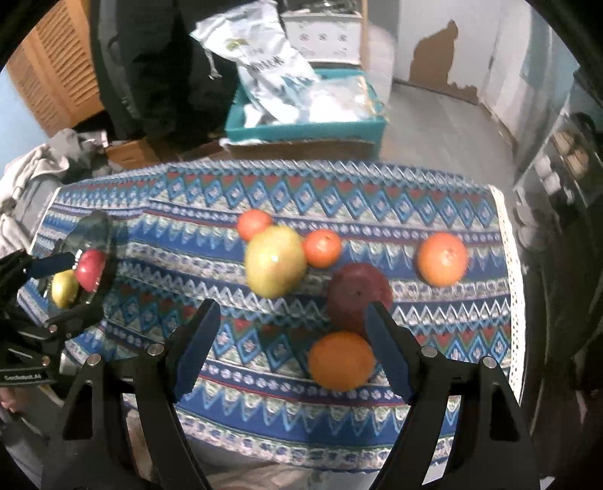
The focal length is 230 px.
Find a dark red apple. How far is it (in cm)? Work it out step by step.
Location: (357, 297)
Opposite edges: (331, 323), (380, 271)
Span in the image = √((380 − 331)² + (323 − 271)²) = 71 px
Physical span ≈ 7.1 cm
Distance = focal length × physical span ÷ span in the image = 230 × 7.1 ÷ 71 = 23.0 cm
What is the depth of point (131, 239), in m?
0.30
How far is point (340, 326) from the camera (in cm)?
22.3
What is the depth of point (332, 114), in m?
0.44
